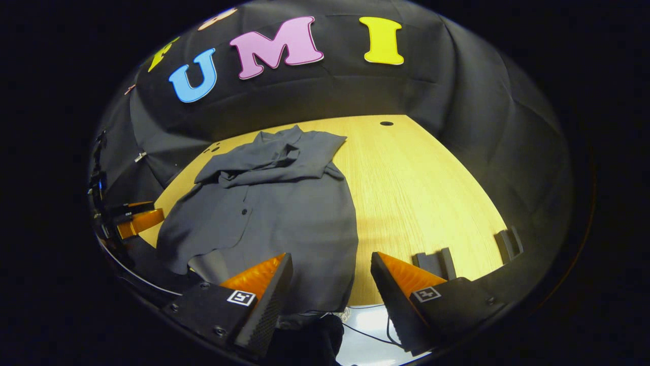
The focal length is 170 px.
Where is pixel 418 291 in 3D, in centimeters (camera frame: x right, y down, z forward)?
(5.4, 6.8, 6.4)

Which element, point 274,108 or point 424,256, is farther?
point 274,108

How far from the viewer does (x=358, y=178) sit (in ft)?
1.134

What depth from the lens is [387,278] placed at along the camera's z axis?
0.092 meters

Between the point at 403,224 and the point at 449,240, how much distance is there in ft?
0.289

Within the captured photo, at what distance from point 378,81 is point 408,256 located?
2.296 ft

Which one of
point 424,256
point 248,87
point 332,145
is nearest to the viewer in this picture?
point 424,256

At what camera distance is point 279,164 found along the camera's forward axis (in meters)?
0.366

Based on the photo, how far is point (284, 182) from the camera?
362 millimetres

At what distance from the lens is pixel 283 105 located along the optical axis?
632mm

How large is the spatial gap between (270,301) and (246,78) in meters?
0.786

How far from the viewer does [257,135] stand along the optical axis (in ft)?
2.000

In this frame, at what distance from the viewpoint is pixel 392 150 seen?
1.365ft

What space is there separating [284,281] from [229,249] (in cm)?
20.3

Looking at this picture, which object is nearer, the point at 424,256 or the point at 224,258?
the point at 424,256

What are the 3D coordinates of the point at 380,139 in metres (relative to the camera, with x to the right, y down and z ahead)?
(0.171, -0.171, 0.475)

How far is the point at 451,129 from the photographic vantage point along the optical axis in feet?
1.771

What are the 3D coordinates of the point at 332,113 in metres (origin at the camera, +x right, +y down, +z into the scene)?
(0.029, -0.383, 0.678)

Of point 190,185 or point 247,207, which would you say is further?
point 190,185

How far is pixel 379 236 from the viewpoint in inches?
9.04

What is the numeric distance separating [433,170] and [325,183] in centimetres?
25.8

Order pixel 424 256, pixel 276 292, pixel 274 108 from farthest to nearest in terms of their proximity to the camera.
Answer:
1. pixel 274 108
2. pixel 424 256
3. pixel 276 292

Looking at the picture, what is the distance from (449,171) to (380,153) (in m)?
0.191
